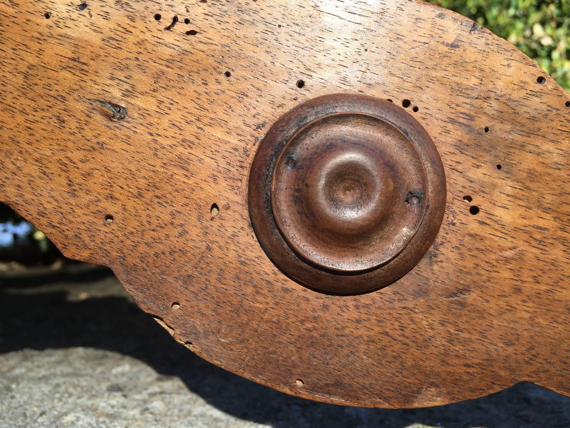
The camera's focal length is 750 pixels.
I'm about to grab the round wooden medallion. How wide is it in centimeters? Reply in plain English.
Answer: It measures about 5.1 cm.
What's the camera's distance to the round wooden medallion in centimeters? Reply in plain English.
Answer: About 18.9 cm.
